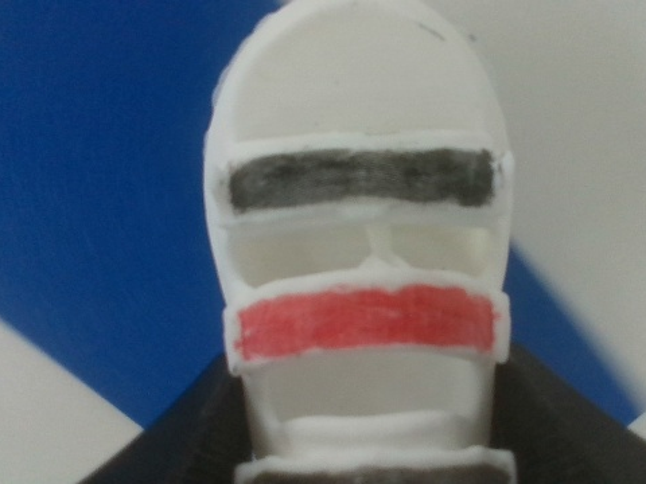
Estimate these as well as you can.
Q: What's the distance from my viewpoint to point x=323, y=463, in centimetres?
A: 9.4
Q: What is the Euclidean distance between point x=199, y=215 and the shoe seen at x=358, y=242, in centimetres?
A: 6.7
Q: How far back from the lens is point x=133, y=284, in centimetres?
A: 15.8
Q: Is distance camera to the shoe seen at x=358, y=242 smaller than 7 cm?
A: No.
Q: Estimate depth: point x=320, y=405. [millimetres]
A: 98
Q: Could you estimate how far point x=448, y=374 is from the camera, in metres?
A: 0.099
